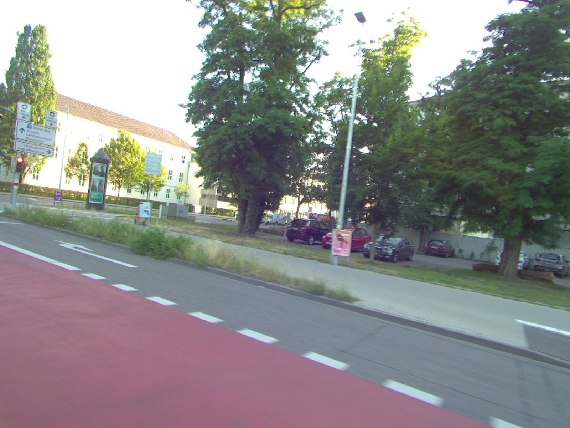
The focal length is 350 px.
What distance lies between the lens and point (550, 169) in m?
14.5

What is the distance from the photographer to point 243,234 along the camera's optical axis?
22.2m

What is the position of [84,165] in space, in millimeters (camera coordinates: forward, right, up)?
(53330, -30067, 7015)

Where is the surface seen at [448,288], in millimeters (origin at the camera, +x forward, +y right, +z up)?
(10671, 5019, -2192)

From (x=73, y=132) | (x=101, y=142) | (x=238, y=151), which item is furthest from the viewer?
(x=101, y=142)

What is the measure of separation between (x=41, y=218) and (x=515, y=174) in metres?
20.8

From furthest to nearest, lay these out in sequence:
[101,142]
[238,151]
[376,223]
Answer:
1. [101,142]
2. [238,151]
3. [376,223]

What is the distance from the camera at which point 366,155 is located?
15.7 metres

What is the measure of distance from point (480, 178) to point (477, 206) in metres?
2.13

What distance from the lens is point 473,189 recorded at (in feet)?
52.8

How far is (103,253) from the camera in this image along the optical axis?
1024cm

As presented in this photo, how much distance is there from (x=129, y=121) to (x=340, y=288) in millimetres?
77748

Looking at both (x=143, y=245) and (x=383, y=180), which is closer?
(x=143, y=245)

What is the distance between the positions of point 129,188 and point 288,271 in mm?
56245

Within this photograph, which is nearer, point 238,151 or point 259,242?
point 259,242

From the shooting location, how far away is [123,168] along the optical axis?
55.2m

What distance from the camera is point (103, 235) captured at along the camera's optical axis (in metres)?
12.6

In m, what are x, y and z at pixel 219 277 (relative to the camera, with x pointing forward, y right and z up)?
(8.87, -1.65, -1.55)

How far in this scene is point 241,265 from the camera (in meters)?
9.56

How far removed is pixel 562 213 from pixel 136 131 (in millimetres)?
73750

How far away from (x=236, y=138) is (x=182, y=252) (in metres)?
8.97

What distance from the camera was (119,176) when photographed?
183 feet

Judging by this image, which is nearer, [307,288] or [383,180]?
[307,288]
